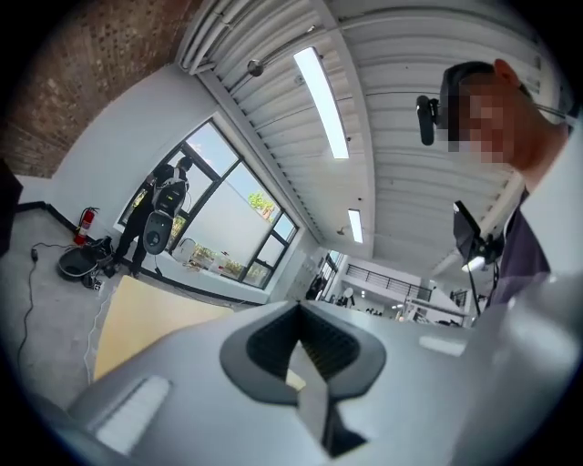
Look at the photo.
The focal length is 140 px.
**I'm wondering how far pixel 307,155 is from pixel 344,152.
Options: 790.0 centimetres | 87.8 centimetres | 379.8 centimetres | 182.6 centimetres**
87.8 centimetres

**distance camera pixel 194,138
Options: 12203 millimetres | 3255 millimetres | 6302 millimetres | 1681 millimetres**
1681 millimetres

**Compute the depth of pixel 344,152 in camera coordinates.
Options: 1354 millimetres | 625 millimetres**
1354 millimetres

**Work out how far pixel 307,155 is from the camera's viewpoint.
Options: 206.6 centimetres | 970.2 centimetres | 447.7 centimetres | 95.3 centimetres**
206.6 centimetres

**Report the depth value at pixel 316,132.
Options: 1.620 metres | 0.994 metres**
1.620 metres

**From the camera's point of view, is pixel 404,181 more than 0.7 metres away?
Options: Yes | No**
Yes

